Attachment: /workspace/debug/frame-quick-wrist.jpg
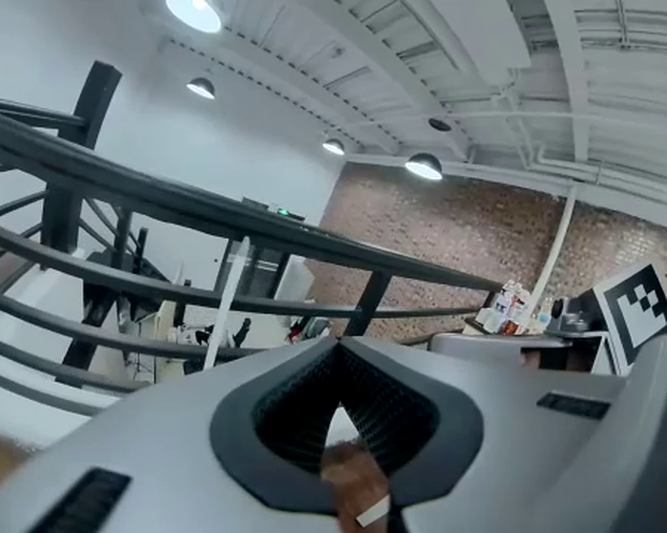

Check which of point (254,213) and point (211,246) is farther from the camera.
point (211,246)

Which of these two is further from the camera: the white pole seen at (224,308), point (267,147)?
point (267,147)

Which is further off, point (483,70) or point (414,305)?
point (414,305)

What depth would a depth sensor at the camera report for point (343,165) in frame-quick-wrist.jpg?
6.6 metres

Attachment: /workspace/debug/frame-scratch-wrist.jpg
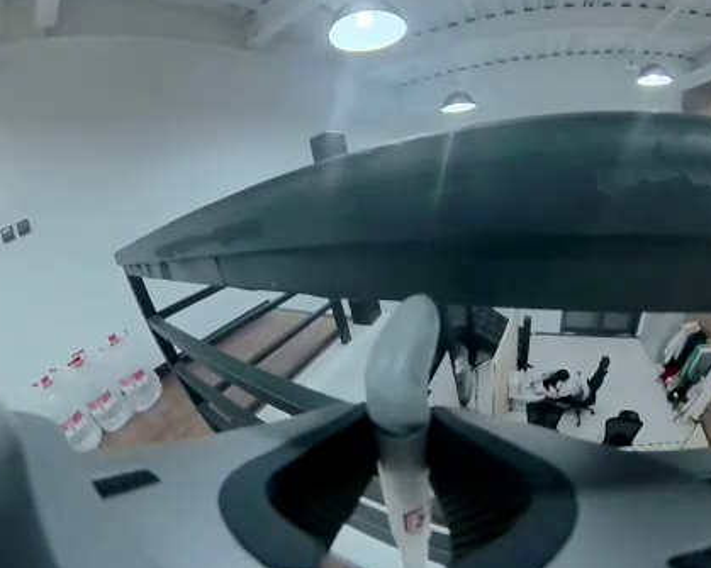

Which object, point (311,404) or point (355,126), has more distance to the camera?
point (355,126)

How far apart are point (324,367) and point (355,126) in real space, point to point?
3.9 metres

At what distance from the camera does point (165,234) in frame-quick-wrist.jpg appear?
4.9 metres

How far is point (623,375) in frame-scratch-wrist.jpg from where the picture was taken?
3.2 metres

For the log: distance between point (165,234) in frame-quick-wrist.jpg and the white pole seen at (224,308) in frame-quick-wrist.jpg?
6.0 metres

